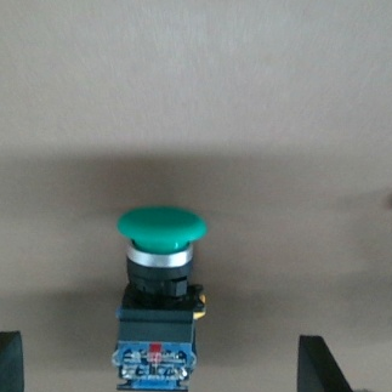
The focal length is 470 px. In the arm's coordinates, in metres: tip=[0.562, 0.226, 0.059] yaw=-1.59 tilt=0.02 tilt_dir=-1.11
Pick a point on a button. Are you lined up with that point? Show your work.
Button: at (159, 298)
Where the gripper would land: (168, 303)
Gap right in the image ≈ -0.004 m
Gap up in the image ≈ 0.001 m
Image right, in the arm's axes = (cos(yaw), sin(yaw)) = (cos(-1.59), sin(-1.59)) = (-0.019, -1.000)
Image up, in the arm's axes = (-sin(yaw), cos(yaw)) = (1.000, -0.019)
Move = gap right × image right + gap up × image up = -0.004 × (-0.019, -1.000) + 0.001 × (1.000, -0.019) = (0.001, 0.004) m
Goal = tip + move = (0.562, 0.226) + (0.001, 0.004) = (0.563, 0.230) m
Distance to move = √(0.001² + 0.004²) = 0.004 m
Lined up (within 0.02 m)? 0.004 < 0.02, so yes
